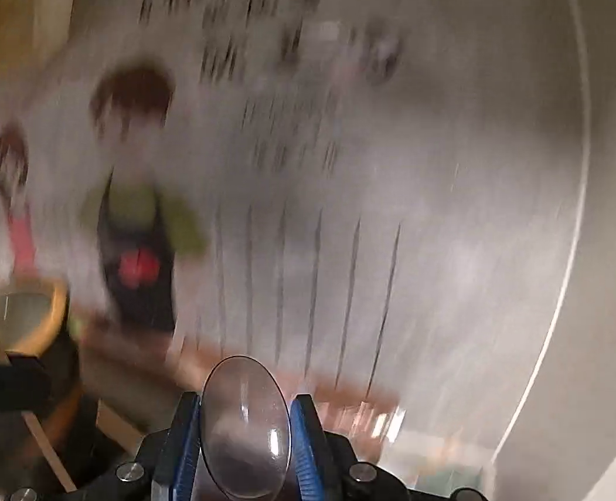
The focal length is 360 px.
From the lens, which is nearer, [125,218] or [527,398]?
[527,398]

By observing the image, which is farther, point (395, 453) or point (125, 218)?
point (125, 218)

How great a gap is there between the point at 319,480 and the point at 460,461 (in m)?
0.412

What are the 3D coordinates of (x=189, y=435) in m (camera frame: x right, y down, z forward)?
(-0.032, 0.051, 0.087)

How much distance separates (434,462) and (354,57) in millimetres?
465

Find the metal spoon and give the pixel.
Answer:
(245, 431)

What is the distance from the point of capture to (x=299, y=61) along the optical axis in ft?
1.093

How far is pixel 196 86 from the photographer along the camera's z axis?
0.377 meters

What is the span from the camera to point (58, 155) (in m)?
0.489

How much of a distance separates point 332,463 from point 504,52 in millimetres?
353

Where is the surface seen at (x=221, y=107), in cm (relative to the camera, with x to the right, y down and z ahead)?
(-8.9, -16.3, 37.4)

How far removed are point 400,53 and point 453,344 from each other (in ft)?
0.963

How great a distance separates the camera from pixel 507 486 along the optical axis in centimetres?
28.1

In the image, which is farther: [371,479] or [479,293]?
[479,293]

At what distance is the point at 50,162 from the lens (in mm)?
502

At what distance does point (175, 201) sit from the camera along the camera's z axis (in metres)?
0.430

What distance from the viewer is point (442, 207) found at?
327mm

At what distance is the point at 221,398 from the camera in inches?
4.45
